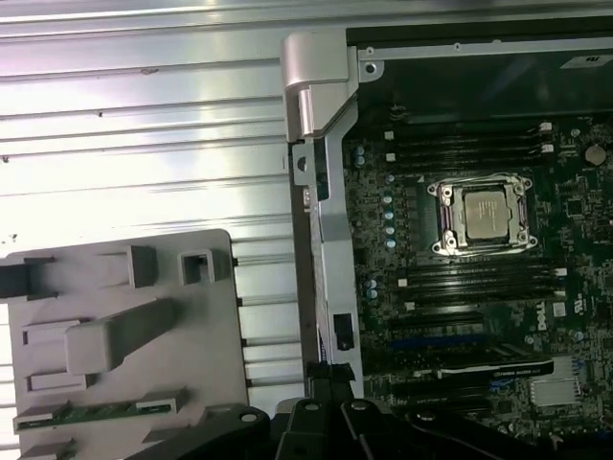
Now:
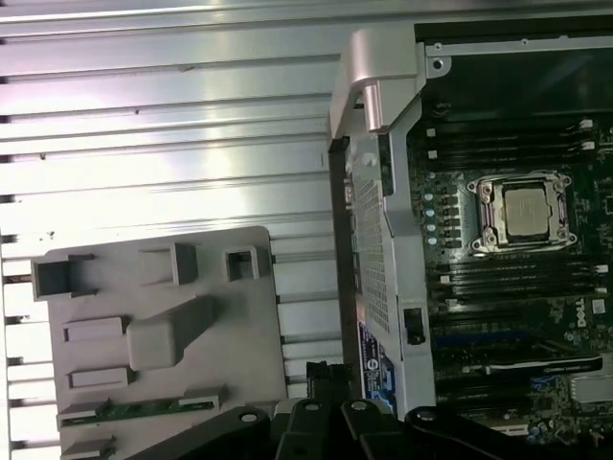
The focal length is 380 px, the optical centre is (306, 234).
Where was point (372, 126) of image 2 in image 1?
[306, 131]
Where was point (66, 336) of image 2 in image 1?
[25, 339]
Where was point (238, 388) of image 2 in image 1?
[198, 391]
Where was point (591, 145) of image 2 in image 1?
[550, 147]
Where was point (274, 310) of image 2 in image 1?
[234, 313]
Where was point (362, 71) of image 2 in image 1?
[294, 75]
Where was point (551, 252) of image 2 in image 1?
[511, 255]
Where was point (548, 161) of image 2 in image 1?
[509, 164]
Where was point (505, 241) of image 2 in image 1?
[465, 243]
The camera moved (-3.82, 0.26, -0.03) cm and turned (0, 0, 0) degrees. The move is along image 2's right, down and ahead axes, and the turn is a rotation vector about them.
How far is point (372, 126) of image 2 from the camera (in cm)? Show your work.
Match in image 1: (306, 131)
Lens distortion: small
Corrected for the turn = (306, 131) rotated by (0, 0, 0) degrees = (306, 131)
Disparity in x = 306 - 372 = -66 px
Pixels from centre = 306 - 306 = 0 px
Depth = (focal length · move right - pixels from centre · move ahead) / disparity = (380 · (-3.82) - 0 · (-0.03)) / (-66) = (-1451.6 - 0) / (-66) = -1451.6 / (-66) = 22.0 cm
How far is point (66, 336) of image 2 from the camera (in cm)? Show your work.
Match in image 1: (25, 339)
Lens distortion: small
Corrected for the turn = (25, 339) rotated by (0, 0, 0) degrees = (25, 339)
Disparity in x = 25 - 66 = -41 px
Pixels from centre = 25 - 306 = -281 px
Depth = (focal length · move right - pixels from centre · move ahead) / disparity = (380 · (-3.82) - (-281) · (-0.03)) / (-41) = (-1451.6 - 8.43) / (-41) = -1460.03 / (-41) = 35.6 cm
